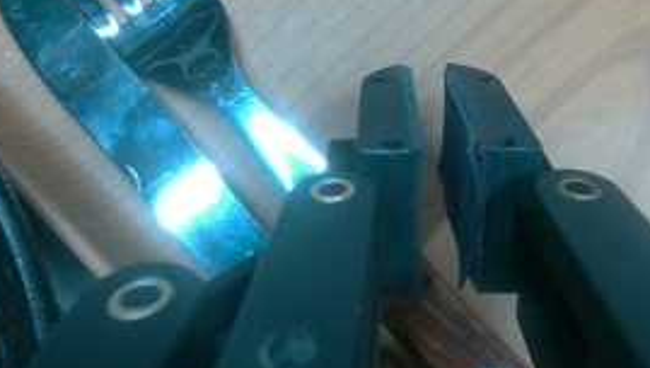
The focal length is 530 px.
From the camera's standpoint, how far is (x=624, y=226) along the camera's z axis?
65 mm

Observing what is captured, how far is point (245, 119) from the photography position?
11.4 centimetres

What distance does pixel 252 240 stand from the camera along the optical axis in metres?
0.11

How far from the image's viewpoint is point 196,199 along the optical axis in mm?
109

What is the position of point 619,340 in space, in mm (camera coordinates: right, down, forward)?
(30, 16, 51)

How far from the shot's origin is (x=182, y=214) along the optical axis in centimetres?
11.0

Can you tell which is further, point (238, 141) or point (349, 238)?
point (238, 141)

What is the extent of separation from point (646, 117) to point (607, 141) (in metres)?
0.01

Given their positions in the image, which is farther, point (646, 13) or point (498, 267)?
point (646, 13)

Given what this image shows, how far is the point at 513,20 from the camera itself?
131mm

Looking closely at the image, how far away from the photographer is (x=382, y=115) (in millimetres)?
91

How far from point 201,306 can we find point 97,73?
6.4cm

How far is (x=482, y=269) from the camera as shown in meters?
0.09

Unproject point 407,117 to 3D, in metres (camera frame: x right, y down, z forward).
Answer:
(0.014, -0.012, 0.090)

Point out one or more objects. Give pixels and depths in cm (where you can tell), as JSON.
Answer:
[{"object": "knife", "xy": [93, 98], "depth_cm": 10.9}, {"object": "fork", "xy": [177, 37]}]

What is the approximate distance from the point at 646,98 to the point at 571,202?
0.08 meters

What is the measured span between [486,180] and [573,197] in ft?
0.04
